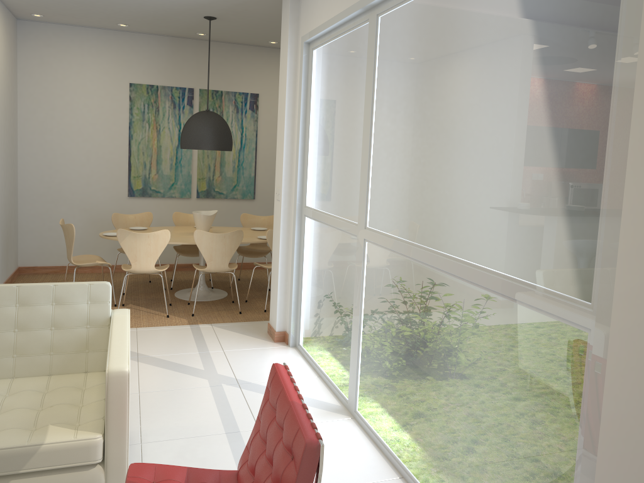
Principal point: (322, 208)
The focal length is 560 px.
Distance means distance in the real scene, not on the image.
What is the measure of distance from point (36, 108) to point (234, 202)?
9.17ft

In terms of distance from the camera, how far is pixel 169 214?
303 inches

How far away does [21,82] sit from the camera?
6929mm

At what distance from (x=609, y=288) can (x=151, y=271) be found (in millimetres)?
4721

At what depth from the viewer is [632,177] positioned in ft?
5.27

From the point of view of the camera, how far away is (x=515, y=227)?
7.19 feet

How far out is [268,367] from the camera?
4462mm

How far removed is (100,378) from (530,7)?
277 cm

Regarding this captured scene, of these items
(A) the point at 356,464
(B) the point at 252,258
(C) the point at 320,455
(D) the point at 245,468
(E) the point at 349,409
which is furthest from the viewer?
(B) the point at 252,258

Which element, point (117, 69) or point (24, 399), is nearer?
point (24, 399)

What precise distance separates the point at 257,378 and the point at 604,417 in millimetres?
2950

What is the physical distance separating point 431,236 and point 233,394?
2.02 metres

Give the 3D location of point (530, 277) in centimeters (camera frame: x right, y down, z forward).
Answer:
(79, 26, 211)

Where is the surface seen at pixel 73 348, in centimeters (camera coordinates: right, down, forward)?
(-138, 78, 310)

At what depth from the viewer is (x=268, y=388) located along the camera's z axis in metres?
2.40

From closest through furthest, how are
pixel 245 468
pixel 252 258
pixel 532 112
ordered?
1. pixel 532 112
2. pixel 245 468
3. pixel 252 258

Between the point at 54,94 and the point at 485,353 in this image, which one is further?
the point at 54,94

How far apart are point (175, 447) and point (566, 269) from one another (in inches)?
95.4

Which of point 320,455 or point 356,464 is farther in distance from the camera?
point 356,464

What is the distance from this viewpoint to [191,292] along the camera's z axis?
613 centimetres

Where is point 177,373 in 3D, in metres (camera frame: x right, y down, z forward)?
(-1.11, 1.26, 4.26)

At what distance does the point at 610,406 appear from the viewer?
1672 mm

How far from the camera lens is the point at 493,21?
2344 millimetres
